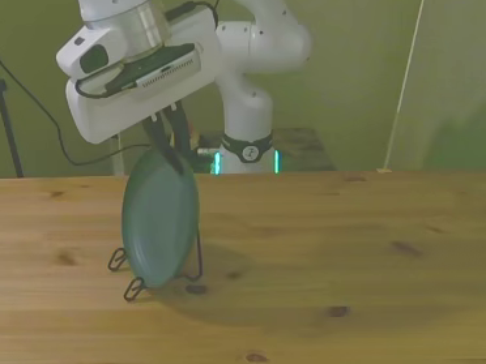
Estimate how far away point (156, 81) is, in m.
0.592
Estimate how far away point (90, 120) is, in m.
0.577
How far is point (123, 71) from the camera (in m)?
0.569
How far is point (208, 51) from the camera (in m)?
0.605
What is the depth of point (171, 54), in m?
0.589
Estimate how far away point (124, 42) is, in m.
0.534
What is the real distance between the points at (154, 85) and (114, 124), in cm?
6.6
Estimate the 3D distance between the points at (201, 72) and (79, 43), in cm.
15.0
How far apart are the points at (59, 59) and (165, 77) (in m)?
0.121
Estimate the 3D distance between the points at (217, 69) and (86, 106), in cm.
16.8
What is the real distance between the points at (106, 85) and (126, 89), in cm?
2.3
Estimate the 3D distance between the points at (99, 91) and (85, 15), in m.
0.081
